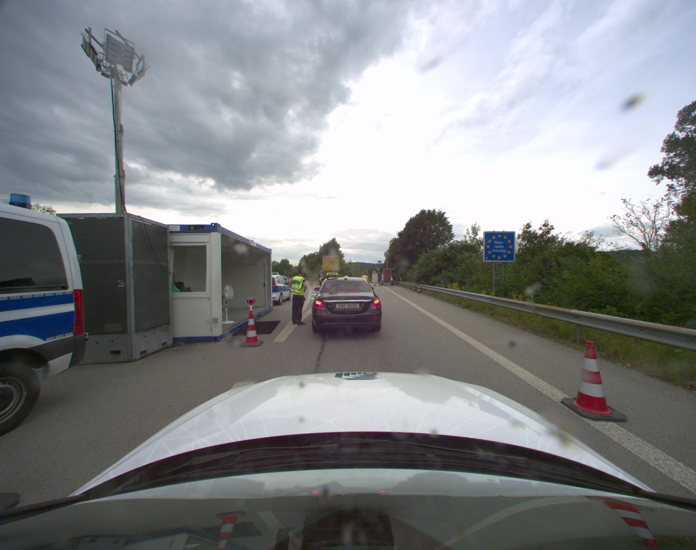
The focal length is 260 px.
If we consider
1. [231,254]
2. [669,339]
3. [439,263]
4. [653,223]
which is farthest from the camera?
[439,263]

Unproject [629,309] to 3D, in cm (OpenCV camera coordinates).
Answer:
(808, 105, 763)

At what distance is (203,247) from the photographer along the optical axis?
6.42 metres

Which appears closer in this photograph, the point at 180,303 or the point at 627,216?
the point at 180,303

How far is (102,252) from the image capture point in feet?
15.6

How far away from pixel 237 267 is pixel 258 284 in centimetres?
121

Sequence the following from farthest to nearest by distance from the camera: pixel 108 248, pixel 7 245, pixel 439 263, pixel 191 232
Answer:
pixel 439 263 > pixel 191 232 > pixel 108 248 > pixel 7 245

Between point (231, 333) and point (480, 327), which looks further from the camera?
point (480, 327)

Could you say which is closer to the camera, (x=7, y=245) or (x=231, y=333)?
(x=7, y=245)

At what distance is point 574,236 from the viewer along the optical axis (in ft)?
43.4

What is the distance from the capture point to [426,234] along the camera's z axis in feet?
136

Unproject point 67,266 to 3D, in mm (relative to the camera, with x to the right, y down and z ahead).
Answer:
(-3514, -86, 3208)

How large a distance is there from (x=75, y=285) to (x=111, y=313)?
181 centimetres

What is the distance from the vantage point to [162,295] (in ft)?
18.7

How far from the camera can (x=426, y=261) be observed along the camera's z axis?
2407 cm

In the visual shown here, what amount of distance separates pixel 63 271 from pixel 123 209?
273cm

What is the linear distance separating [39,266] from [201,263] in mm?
7739

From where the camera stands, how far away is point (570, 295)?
28.8 feet

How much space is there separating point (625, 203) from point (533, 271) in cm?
400

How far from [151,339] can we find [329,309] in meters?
3.63

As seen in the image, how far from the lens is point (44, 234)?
3353mm

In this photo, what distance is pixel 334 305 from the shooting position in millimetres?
6153

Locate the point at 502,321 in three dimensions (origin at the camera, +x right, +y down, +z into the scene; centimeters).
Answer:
(484, 154, 840)
